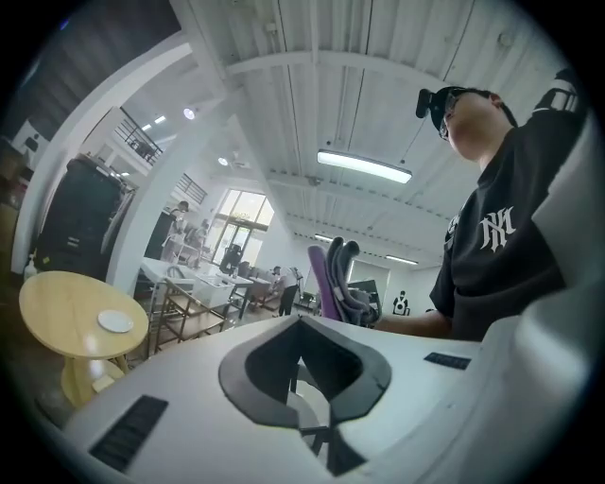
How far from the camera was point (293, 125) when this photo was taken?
1519mm

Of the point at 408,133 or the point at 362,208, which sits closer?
the point at 408,133

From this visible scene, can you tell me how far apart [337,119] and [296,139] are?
2.082ft

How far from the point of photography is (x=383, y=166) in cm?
134.3

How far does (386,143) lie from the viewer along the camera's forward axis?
1358mm

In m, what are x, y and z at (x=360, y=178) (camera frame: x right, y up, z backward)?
(0.918, 1.031, -2.056)

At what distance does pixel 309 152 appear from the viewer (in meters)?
1.888

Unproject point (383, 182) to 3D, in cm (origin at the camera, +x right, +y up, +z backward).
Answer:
(126.6, 94.8, -197.1)

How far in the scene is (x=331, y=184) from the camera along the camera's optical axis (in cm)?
234.1

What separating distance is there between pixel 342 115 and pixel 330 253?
5.978 feet

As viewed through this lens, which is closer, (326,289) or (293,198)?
(326,289)

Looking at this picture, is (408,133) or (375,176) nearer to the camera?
(408,133)

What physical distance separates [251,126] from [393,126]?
1.773 meters

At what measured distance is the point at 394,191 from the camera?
203.0cm

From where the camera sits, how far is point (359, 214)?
2.996 m

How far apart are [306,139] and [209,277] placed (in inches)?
79.23

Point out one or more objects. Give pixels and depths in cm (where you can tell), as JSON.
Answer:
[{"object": "cloth", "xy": [324, 283], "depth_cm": 17.2}, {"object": "plate", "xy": [116, 320]}]

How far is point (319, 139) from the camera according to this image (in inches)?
64.21
